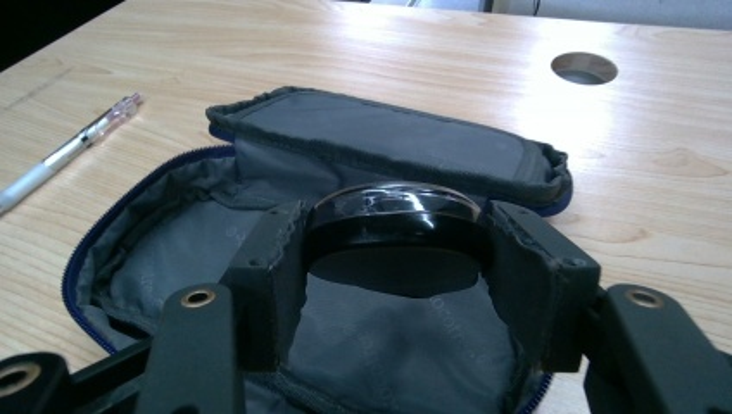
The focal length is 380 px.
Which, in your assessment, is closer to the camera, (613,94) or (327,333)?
(327,333)

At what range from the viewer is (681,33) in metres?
0.33

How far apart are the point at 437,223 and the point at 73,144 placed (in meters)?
0.31

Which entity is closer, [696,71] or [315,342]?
[315,342]

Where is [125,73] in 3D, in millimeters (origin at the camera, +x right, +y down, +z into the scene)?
(-235, -131, 365)

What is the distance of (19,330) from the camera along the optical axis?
0.654ft

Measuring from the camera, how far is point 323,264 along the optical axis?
9.7 cm

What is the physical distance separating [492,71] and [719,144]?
160 mm

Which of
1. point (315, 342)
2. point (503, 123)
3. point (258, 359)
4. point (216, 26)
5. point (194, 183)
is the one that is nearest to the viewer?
point (258, 359)

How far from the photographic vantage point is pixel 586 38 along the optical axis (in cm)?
33.5

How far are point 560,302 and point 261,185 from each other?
0.636 ft

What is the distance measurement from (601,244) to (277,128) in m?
0.19

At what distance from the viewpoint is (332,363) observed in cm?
16.5

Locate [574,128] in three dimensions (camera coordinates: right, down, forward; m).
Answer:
(0.146, -0.055, 0.262)

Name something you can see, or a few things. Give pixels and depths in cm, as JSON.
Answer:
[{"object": "open grey fabric zip pouch", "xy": [156, 250], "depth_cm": 20.6}]

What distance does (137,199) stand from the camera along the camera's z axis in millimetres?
199

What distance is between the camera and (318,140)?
200 mm

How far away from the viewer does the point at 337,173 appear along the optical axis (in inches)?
8.06
